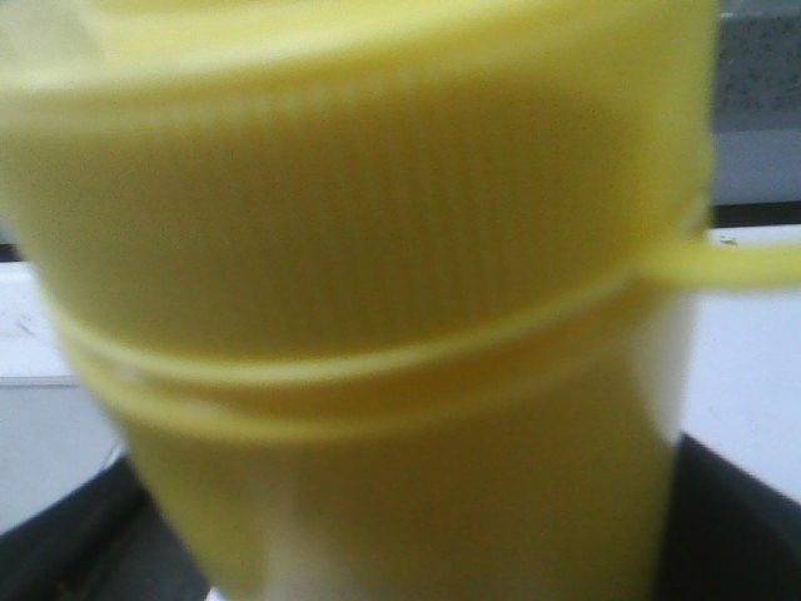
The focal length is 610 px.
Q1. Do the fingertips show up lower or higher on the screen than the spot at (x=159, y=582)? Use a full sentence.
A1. In the picture, the fingertips appear higher than the spot at (x=159, y=582).

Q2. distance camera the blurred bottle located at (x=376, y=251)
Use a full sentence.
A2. Relative to the camera, the blurred bottle located at (x=376, y=251) sits at a depth of 196 millimeters.

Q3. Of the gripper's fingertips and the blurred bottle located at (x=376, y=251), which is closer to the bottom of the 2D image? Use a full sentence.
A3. The gripper's fingertips are nearer the bottom of the 2D image than the blurred bottle located at (x=376, y=251).

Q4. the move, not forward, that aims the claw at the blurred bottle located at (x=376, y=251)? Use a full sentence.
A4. Lining up the fingers on the blurred bottle located at (x=376, y=251) means moving them 10 millimeters left and 13 millimeters up.

